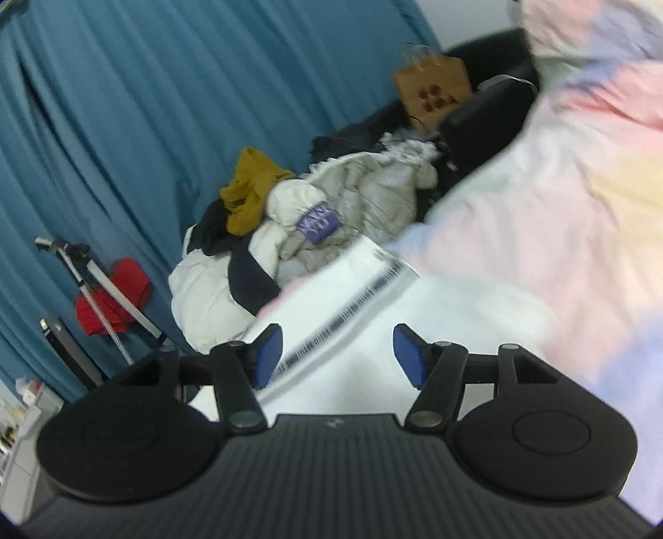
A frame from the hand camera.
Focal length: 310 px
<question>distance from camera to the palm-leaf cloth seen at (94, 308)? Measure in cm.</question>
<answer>not in the image</answer>
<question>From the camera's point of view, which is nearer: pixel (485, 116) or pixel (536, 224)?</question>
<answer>pixel (536, 224)</answer>
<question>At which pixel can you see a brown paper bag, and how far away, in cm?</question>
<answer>(431, 89), 110.4 cm</answer>
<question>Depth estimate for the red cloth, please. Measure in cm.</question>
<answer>110.9 cm</answer>
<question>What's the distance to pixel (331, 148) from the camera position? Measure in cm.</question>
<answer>98.7 cm</answer>
